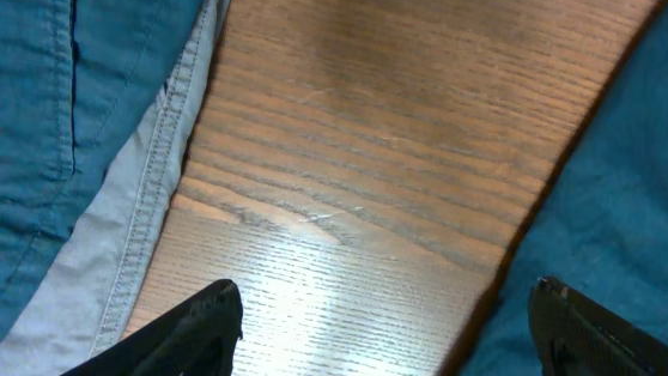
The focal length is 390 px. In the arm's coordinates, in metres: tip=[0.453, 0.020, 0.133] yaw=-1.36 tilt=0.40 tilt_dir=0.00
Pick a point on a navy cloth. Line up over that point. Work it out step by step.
Navy cloth: pixel (648, 232)
Where the gripper would land: (364, 202)
Error right in the image ~ 0.182 m
Error up in the image ~ -0.020 m
Image right, in the arm's axes = (cos(yaw), sin(yaw)) = (cos(-1.36), sin(-1.36)) = (0.209, -0.978)
Image up, in the arm's axes = (-sin(yaw), cos(yaw)) = (0.978, 0.209)
Move = error right * image right + error up * image up = 0.182 * (0.209, -0.978) + (-0.020) * (0.978, 0.209) = (0.018, -0.182) m
Target = tip + move = (0.453, 0.020) + (0.018, -0.182) = (0.471, -0.162) m
Length of the move = sqrt(0.018**2 + (-0.182)**2) = 0.183 m
Lined up before moving (within 0.02 m)? 0.183 >= 0.02, so no
